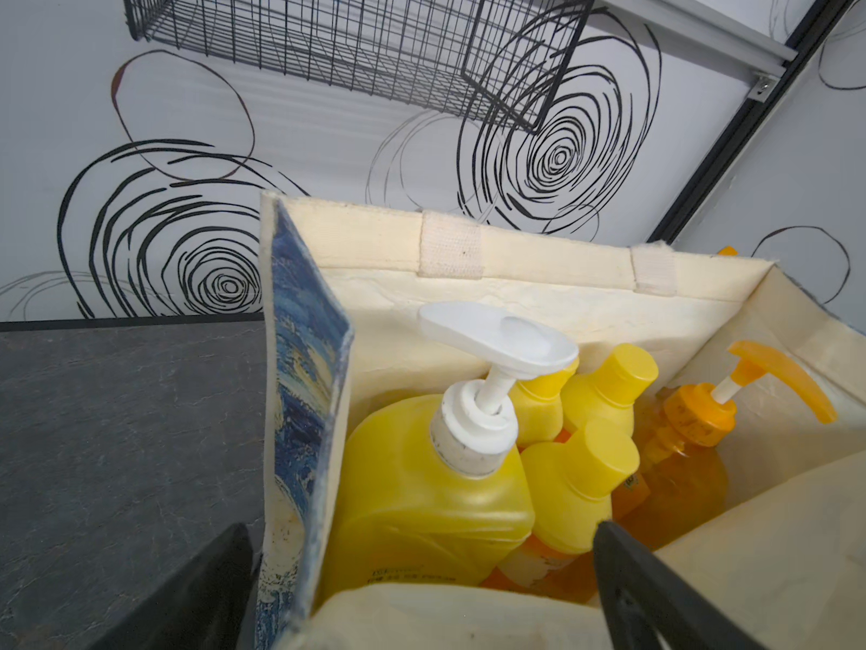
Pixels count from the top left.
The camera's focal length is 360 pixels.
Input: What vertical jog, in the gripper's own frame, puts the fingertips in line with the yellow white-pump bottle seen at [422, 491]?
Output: 1.6 inches down
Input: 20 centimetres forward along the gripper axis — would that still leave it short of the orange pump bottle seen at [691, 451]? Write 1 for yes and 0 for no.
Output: 0
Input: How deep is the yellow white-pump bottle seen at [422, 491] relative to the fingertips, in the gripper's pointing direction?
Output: roughly 1.9 inches
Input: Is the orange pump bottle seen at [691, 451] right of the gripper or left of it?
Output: right
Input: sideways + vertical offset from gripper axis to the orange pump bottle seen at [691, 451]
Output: 7.2 inches right / 3.6 inches down
